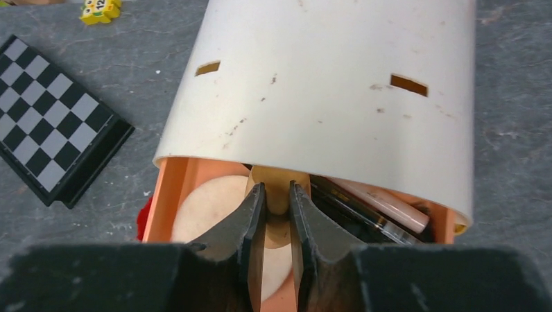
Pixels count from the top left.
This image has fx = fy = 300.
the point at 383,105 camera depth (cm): 15
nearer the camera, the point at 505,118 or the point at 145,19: point at 505,118
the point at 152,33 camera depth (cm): 52
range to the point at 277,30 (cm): 17
